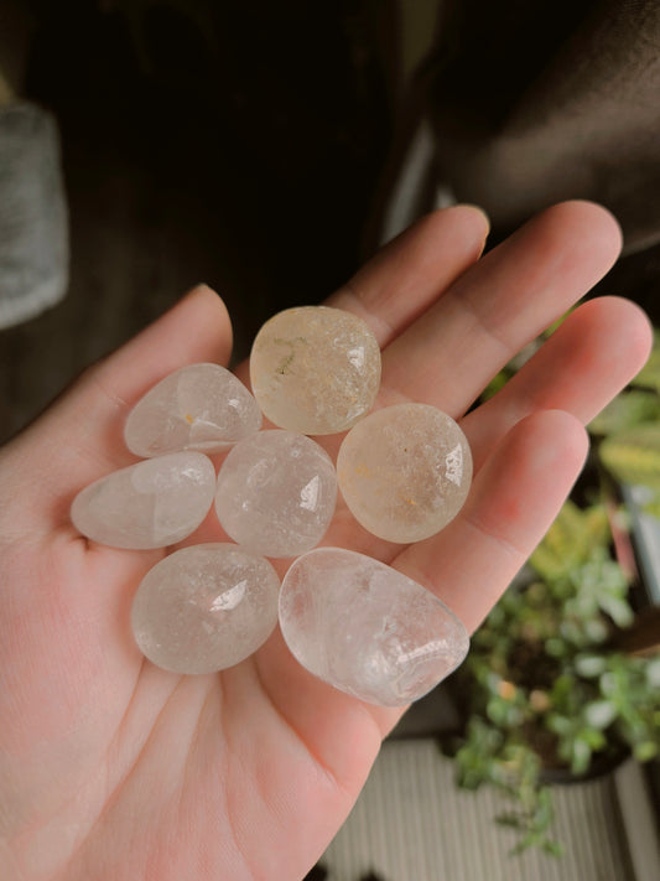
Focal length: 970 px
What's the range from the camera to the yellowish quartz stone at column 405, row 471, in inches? 7.6 in, roughly.
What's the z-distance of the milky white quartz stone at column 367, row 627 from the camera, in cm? It's 18.3 cm away.
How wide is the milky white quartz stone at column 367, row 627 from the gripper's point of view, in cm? Around 2.4 cm across.
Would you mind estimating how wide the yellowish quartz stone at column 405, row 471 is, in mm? My estimate is 27 mm.
